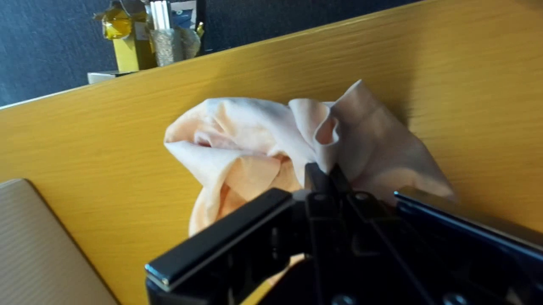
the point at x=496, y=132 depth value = 0.24 m.
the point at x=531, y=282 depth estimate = 0.09 m.
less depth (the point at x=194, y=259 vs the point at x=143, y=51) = The point at x=194, y=259.
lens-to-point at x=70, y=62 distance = 1.19 m.
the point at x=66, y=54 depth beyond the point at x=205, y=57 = 0.91 m.
